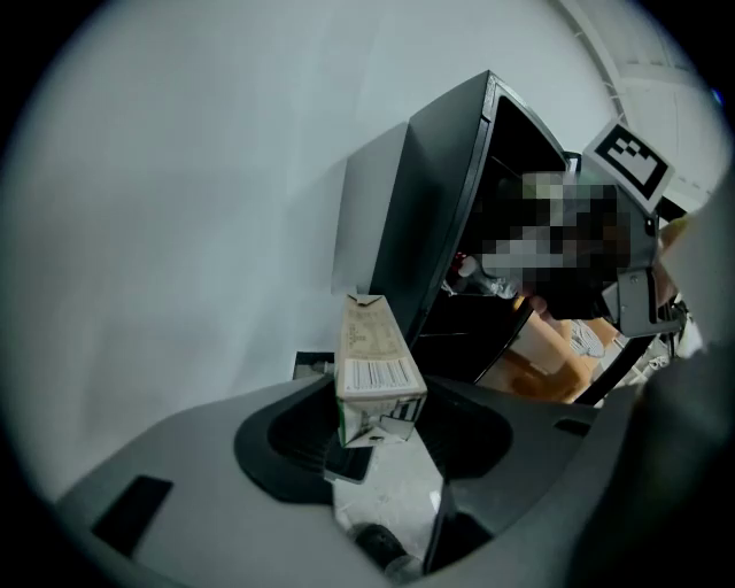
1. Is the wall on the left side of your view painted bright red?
No, it's pale.
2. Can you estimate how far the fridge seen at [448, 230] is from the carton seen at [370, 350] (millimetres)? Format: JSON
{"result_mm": 296}
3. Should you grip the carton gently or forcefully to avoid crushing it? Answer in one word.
Gently
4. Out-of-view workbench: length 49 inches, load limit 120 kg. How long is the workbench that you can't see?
The workbench is 49 inches long.
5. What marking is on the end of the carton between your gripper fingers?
It has a barcode of dark vertical lines on a pale background.
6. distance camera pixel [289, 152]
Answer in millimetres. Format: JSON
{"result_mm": 360}
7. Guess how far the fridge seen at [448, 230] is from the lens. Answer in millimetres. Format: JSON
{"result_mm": 302}
